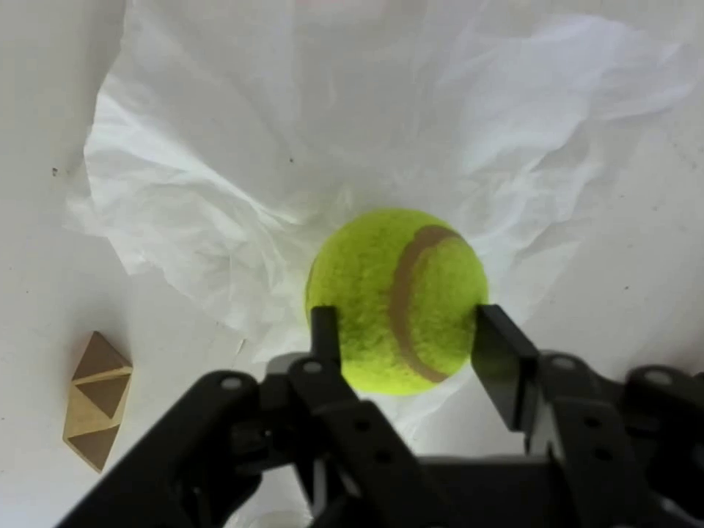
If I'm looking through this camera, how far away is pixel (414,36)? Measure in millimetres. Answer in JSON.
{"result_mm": 199}
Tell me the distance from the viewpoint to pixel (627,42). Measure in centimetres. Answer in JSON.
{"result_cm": 21}
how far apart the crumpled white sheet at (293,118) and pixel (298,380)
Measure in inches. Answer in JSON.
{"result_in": 5}
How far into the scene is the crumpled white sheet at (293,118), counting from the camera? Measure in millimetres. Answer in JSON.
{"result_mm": 207}
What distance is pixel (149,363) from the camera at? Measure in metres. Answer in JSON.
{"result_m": 0.25}
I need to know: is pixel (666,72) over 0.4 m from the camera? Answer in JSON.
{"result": false}
